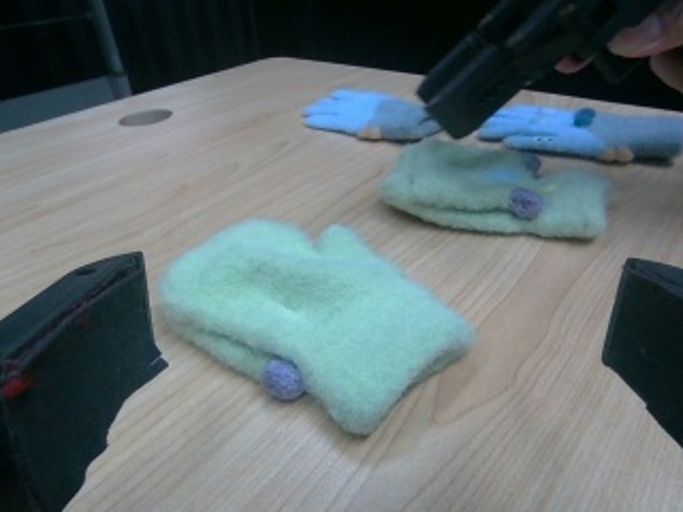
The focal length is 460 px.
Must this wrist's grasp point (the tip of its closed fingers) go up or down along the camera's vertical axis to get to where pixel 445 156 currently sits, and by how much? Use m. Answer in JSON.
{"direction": "up", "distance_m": 0.061}

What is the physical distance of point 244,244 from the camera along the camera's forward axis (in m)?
0.192

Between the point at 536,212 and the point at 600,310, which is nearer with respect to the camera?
the point at 600,310

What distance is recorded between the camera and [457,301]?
0.196 metres

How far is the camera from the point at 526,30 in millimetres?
191

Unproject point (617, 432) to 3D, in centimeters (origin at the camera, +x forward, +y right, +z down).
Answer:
(14.3, 8.5, 5.4)

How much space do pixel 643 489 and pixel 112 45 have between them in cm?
182.0

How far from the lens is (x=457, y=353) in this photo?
16.5 centimetres

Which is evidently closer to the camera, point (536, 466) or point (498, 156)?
point (536, 466)

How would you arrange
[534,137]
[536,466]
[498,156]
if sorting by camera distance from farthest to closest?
[534,137]
[498,156]
[536,466]

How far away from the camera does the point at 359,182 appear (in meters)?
0.294

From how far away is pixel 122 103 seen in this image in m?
0.478

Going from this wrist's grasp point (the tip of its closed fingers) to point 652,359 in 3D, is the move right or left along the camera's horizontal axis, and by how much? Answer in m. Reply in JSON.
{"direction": "right", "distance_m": 0.044}

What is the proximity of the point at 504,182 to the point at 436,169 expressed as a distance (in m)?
0.035

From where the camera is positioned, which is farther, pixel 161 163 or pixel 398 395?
pixel 161 163

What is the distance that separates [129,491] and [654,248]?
0.788ft

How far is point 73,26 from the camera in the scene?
152.0 cm

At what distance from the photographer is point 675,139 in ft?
0.956

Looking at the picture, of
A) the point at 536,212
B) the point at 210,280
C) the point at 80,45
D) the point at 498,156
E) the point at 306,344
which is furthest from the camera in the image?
the point at 80,45

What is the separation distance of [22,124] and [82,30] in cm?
37.9

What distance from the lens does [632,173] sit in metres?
0.286

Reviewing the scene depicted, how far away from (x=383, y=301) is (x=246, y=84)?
1.388ft

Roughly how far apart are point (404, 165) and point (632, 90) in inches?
12.96

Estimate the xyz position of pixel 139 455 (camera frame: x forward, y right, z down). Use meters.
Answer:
(0.143, -0.063, 0.063)

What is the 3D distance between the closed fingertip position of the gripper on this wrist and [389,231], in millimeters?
134

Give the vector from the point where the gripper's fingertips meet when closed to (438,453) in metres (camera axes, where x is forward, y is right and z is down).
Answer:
(0.027, 0.021, 0.053)

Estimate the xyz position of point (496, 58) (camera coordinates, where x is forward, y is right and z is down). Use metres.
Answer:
(0.202, 0.067, -0.086)
